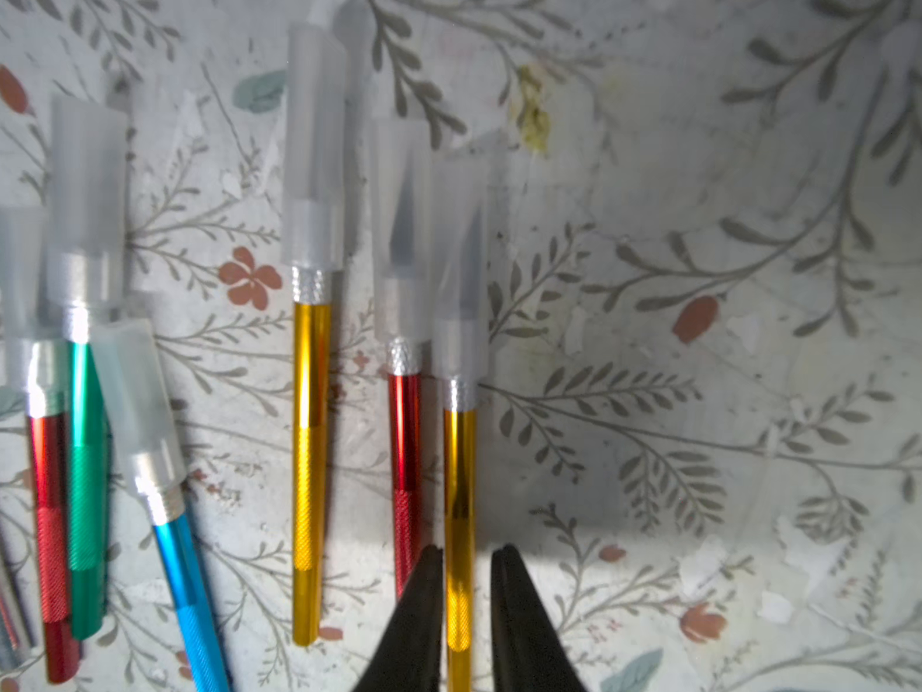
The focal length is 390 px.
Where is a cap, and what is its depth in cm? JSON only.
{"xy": [310, 202], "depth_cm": 7.8}
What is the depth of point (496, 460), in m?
0.099
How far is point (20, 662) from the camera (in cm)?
12.9
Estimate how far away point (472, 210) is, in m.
0.084
